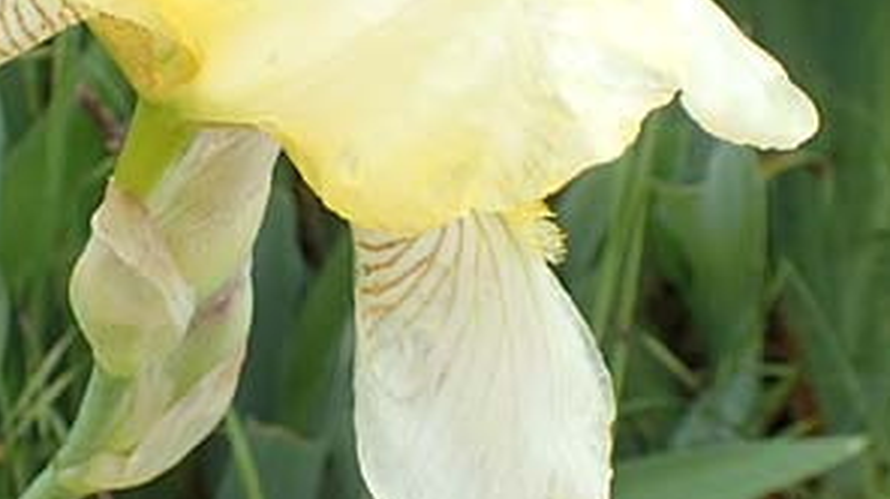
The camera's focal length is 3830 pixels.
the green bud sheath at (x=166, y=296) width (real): 19 millimeters
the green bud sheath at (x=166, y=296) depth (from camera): 400 millimeters
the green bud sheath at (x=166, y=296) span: 38 millimeters
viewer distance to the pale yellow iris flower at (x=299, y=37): 362 millimeters
